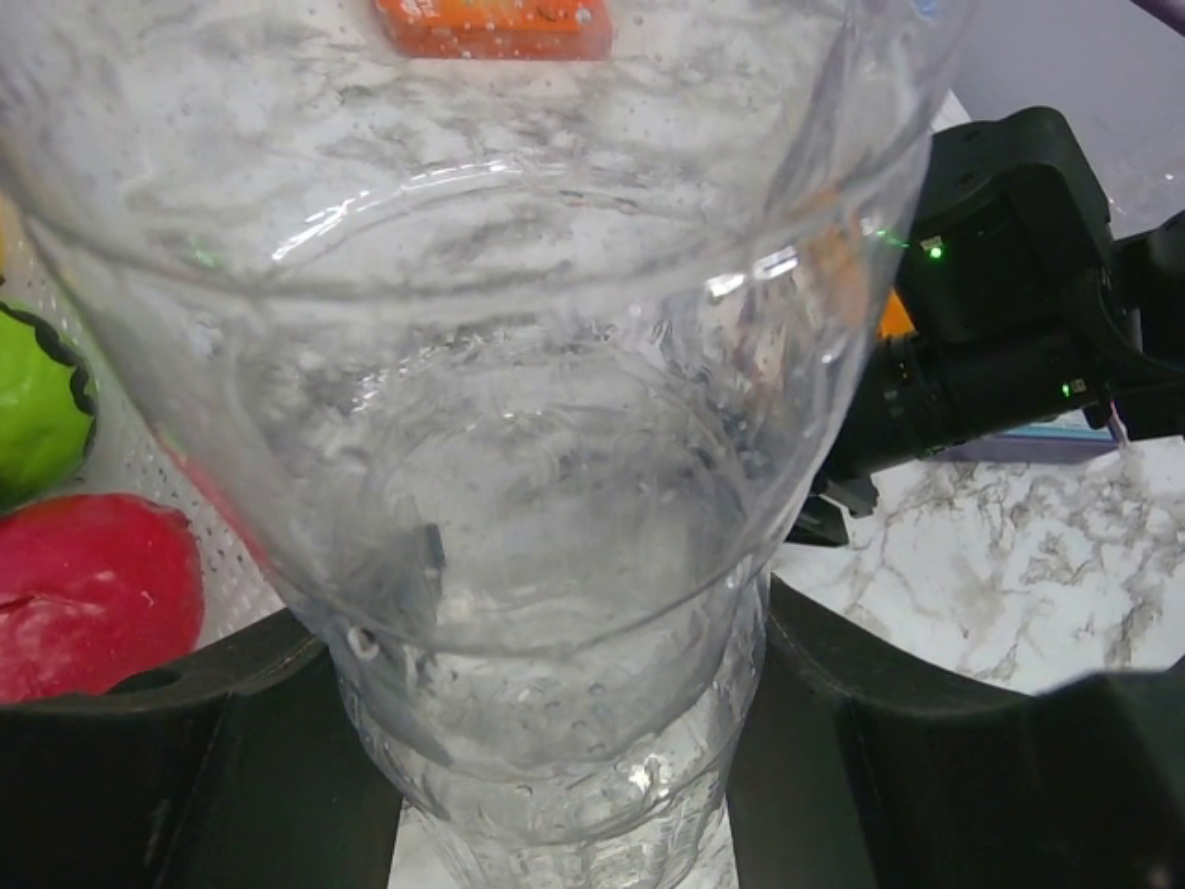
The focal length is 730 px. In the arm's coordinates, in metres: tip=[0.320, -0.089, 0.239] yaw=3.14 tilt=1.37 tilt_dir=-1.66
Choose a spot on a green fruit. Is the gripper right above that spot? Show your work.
Green fruit: pixel (47, 388)
Where the gripper would land: (398, 700)
Offset right in the image ~ -0.145 m
Offset up in the image ~ 0.087 m
Image right, in the arm's axes = (cos(yaw), sin(yaw)) = (cos(3.14), sin(3.14)) = (-1.000, 0.002)
Image up, in the arm's axes = (-sin(yaw), cos(yaw)) = (-0.002, -1.000)
Move = offset right * image right + offset up * image up = -0.145 * (-1.000, 0.002) + 0.087 * (-0.002, -1.000) = (0.145, -0.087) m
Goal = tip + move = (0.320, -0.089) + (0.145, -0.087) = (0.465, -0.176) m
Distance to move = sqrt(0.145**2 + (-0.087)**2) = 0.169 m
Lined up (within 0.02 m)? 0.169 >= 0.02, so no
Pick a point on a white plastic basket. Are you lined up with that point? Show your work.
White plastic basket: pixel (130, 463)
Where the gripper would land: (398, 700)
Offset right in the image ~ -0.130 m
Offset up in the image ~ 0.093 m
Image right, in the arm's axes = (cos(yaw), sin(yaw)) = (cos(3.14), sin(3.14)) = (-1.000, 0.002)
Image up, in the arm's axes = (-sin(yaw), cos(yaw)) = (-0.002, -1.000)
Move = offset right * image right + offset up * image up = -0.130 * (-1.000, 0.002) + 0.093 * (-0.002, -1.000) = (0.130, -0.093) m
Goal = tip + move = (0.320, -0.089) + (0.130, -0.093) = (0.450, -0.182) m
Distance to move = sqrt(0.130**2 + (-0.093)**2) = 0.160 m
Lined up (within 0.02 m)? 0.160 >= 0.02, so no
